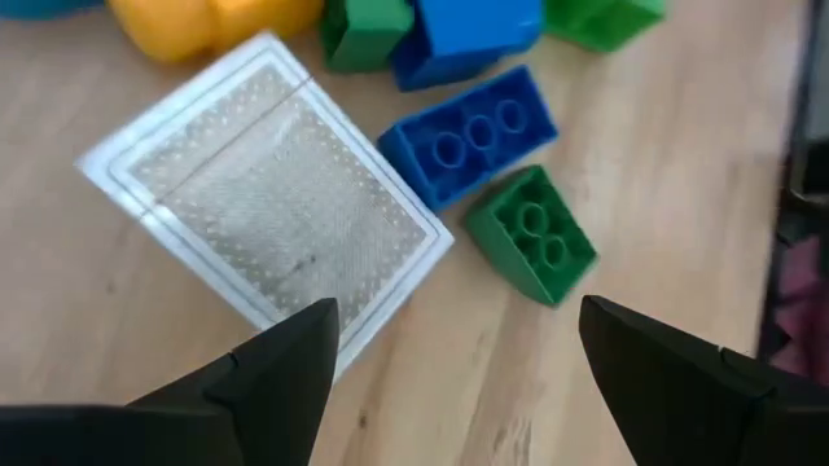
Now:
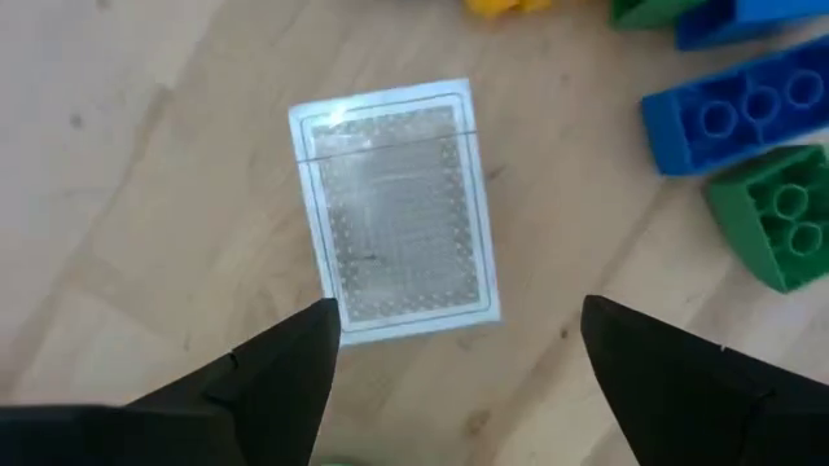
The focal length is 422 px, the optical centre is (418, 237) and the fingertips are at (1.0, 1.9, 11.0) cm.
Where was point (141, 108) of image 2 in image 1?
out of view
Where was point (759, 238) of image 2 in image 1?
[519, 259]
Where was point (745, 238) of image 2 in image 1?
[509, 262]
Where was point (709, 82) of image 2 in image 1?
[430, 115]
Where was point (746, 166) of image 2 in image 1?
[488, 193]
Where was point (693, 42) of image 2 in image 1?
[409, 80]
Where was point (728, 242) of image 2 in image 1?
[498, 271]
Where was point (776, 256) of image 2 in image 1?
[537, 273]
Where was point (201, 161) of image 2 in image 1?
out of view
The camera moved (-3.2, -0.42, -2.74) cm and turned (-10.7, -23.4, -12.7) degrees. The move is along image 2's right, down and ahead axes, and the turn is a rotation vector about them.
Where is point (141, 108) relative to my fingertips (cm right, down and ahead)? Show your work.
Match in image 1: out of view, so can't triangulate
Depth by eye ≈ 16.5 cm
Right of the camera ≈ -11.0 cm
Down from the camera ≈ -5.1 cm
From the fingertips = (right, down, depth) - fingertips = (-11.0, -5.1, 16.5) - (1.0, 1.9, 11.0) = (-12.0, -7.0, 5.5) cm
Is that point where the fingertips would close? no
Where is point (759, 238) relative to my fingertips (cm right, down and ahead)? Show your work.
Match in image 1: (519, 259)
Lens distortion: small, but the parallax is too slight for a reliable depth
Depth by eye ≈ 16.2 cm
Right of the camera ≈ 13.3 cm
Down from the camera ≈ 0.1 cm
From the fingertips = (right, down, depth) - fingertips = (13.3, 0.1, 16.2) - (1.0, 1.9, 11.0) = (12.3, -1.8, 5.2) cm
Is that point where the fingertips would close? no
